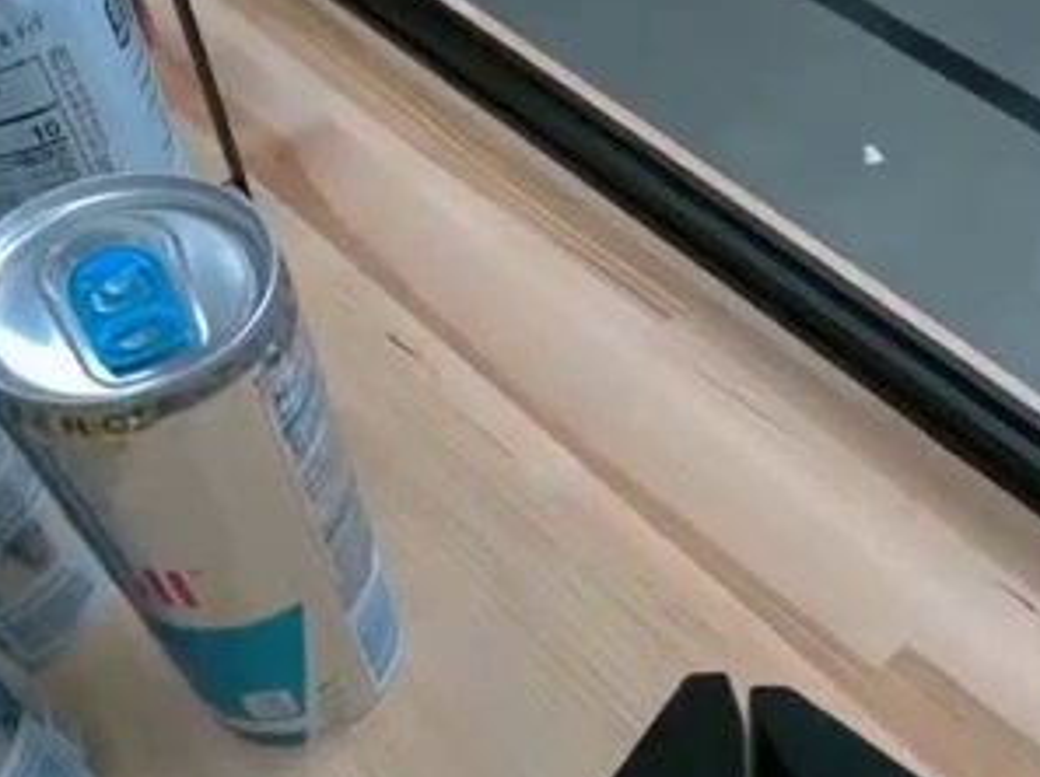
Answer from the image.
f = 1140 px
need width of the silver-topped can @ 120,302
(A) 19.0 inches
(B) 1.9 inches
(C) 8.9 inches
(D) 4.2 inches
B
